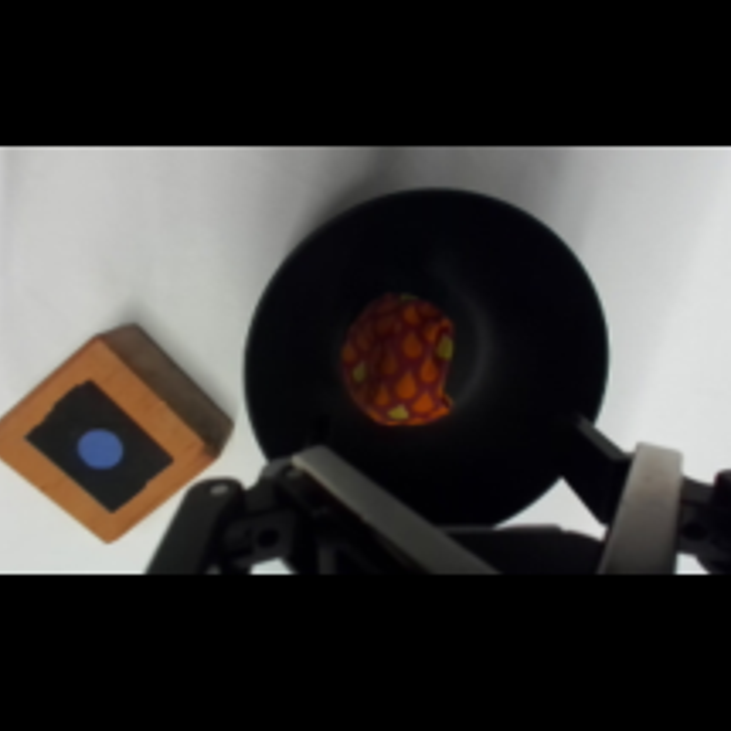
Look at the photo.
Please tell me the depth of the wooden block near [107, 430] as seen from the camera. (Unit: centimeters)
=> 21
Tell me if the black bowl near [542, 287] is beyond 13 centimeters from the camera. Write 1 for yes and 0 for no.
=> 1
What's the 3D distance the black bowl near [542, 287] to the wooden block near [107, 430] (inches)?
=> 9
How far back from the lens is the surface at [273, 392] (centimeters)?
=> 21
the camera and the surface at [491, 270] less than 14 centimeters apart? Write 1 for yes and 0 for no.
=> 0
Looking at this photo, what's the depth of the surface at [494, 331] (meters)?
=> 0.25
